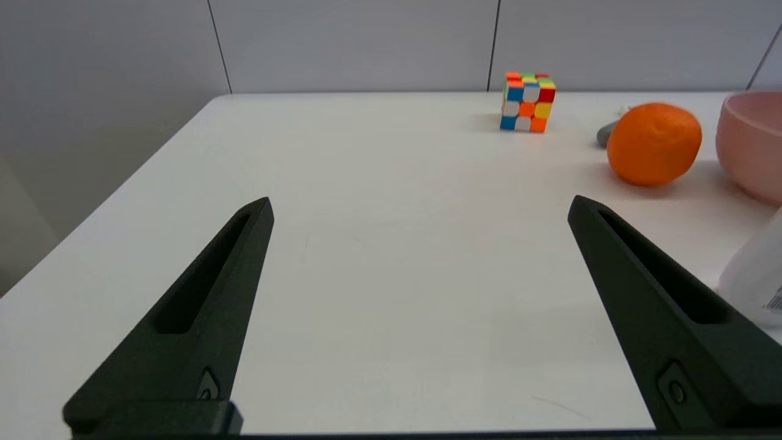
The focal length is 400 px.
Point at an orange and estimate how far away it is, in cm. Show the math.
Pixel: (655, 143)
Opposite edges: (635, 105), (673, 181)
Size in pixels = √((673 − 635)² + (181 − 105)²) = 85 px
True size ≈ 7.8 cm
Distance = focal length × true size ÷ size in pixels = 400 × 7.8 ÷ 85 = 36.7 cm
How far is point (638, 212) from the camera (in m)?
0.354
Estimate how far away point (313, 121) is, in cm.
52.5
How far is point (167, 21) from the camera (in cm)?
55.2
